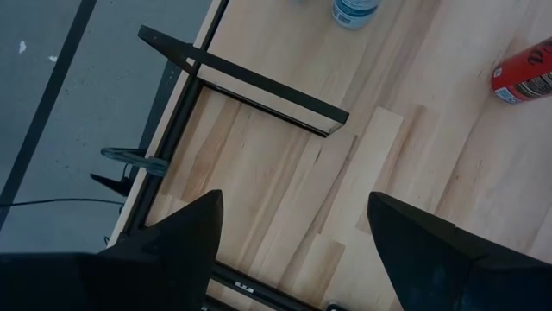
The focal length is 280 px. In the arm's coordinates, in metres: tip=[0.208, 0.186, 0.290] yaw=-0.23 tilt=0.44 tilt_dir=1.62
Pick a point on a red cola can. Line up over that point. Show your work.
Red cola can: pixel (522, 76)
Where the gripper would land: (312, 186)
Offset right in the image ≈ 0.254 m
Offset up in the image ≈ 0.134 m
Image right, in the arm's axes = (cos(yaw), sin(yaw)) = (cos(-0.23), sin(-0.23)) = (0.974, -0.228)
Image up, in the arm's axes = (-sin(yaw), cos(yaw)) = (0.228, 0.974)
Move = offset right × image right + offset up × image up = 0.254 × (0.974, -0.228) + 0.134 × (0.228, 0.974) = (0.278, 0.073) m
New position = tip + move = (0.208, 0.186) + (0.278, 0.073) = (0.486, 0.259) m
Length of the move = √(0.278² + 0.073²) = 0.287 m
Already lined up (within 0.02 m)? 0.287 ≥ 0.02, so no
